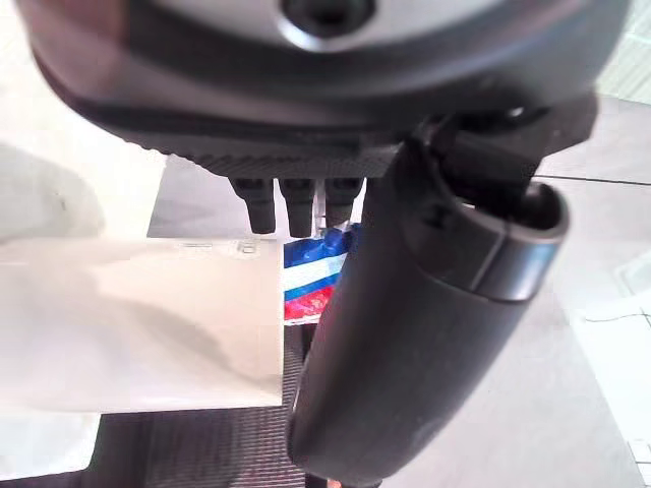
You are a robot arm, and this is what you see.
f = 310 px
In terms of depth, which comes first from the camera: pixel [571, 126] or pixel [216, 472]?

pixel [571, 126]

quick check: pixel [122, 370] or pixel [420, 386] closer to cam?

pixel [420, 386]

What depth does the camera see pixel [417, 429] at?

6.7 centimeters

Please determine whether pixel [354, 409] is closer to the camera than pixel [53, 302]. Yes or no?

yes

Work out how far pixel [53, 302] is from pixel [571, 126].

16.8 centimeters

